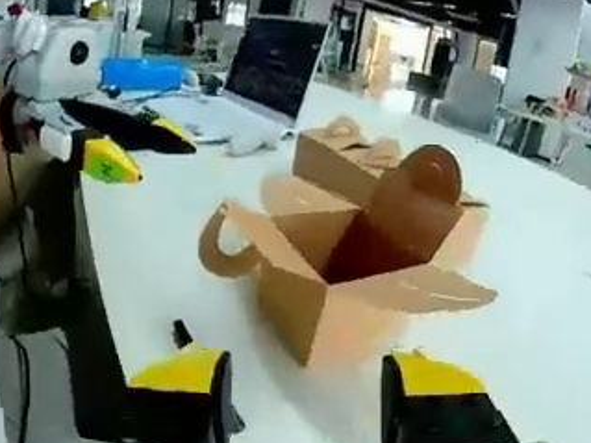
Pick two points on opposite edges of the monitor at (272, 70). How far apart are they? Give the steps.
Real span ≈ 22.5 cm
Edges: (260, 105), (290, 20)
Span in the image = √((290 - 260)² + (105 - 20)²) = 90 px
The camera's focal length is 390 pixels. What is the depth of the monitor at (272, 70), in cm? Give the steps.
Depth = focal length · real span / span in the image = 390 · 22.5 / 90 = 97.5 cm
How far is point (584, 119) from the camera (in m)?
3.031
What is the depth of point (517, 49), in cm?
456.1
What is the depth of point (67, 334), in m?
0.369
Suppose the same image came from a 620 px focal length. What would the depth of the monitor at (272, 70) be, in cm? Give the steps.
Depth = focal length · real span / span in the image = 620 · 22.5 / 90 = 155.0 cm
